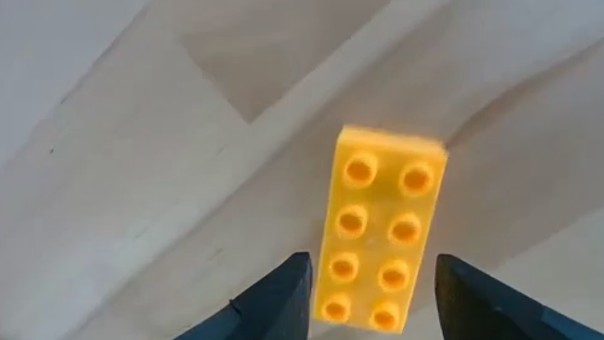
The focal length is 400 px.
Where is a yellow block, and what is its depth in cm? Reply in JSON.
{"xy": [382, 232], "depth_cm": 11.9}
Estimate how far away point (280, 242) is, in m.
0.148
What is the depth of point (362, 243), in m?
0.122
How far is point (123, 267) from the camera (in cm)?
15.9
